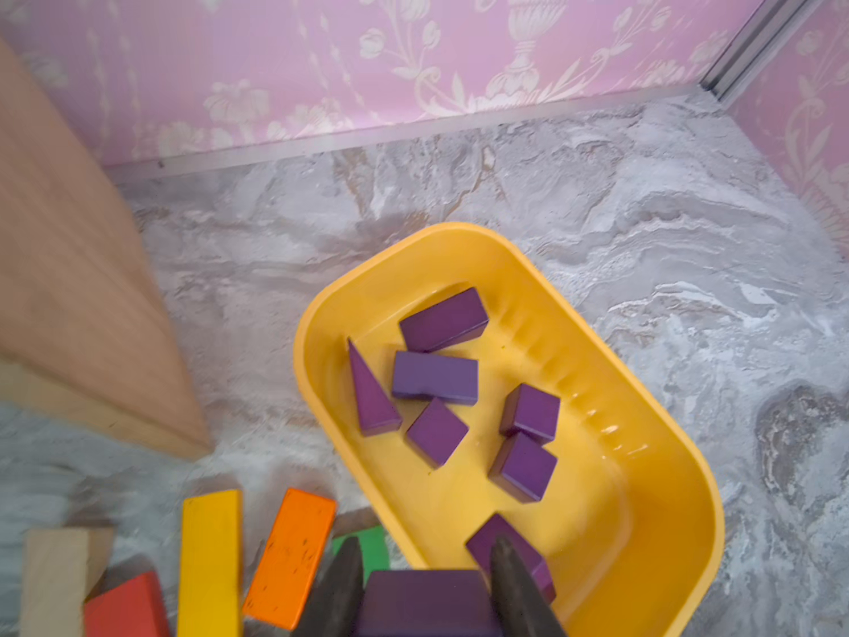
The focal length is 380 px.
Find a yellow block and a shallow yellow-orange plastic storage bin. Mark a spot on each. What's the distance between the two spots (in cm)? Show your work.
Yellow block: pixel (210, 620), depth ≈ 20.1 cm
Shallow yellow-orange plastic storage bin: pixel (623, 525), depth ≈ 25.8 cm
Difference in the image plane ≈ 24.7 cm
Depth difference = 25.8 - 20.1 = 5.7 cm
Total distance = sqrt(difference in the image plane^2 + depth difference^2) = sqrt(24.7^2 + 5.7^2) = 25.3 cm
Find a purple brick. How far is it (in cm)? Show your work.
Position in the image: (426, 635)
Opposite edges: (355, 626), (499, 626)
Apparent size = 499 - 355 = 144 px
Physical size ≈ 2.7 cm
Depth = focal length * physical size / apparent size = 380 * 2.7 / 144 = 7.1 cm
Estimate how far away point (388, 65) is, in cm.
34.7
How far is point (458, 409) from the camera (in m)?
0.28
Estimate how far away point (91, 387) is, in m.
0.14
